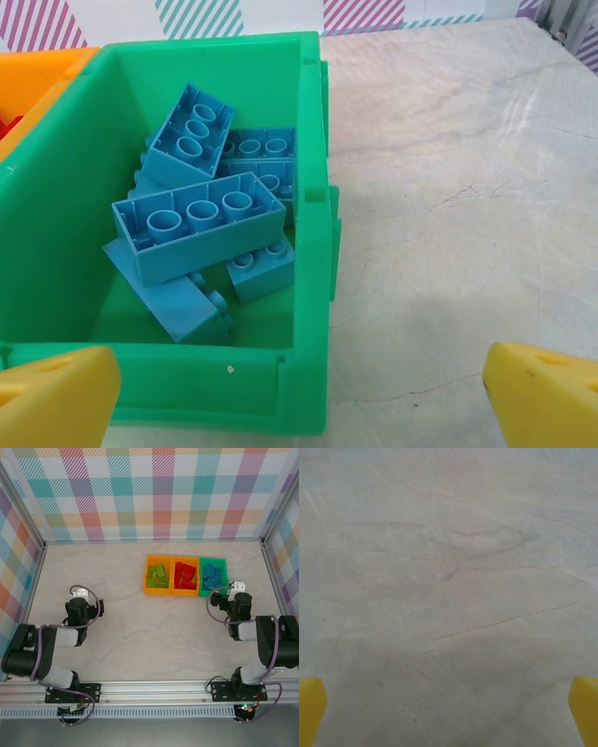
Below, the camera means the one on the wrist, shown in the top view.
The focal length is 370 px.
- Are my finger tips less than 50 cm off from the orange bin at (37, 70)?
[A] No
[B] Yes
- B
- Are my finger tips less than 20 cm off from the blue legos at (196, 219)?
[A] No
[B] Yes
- B
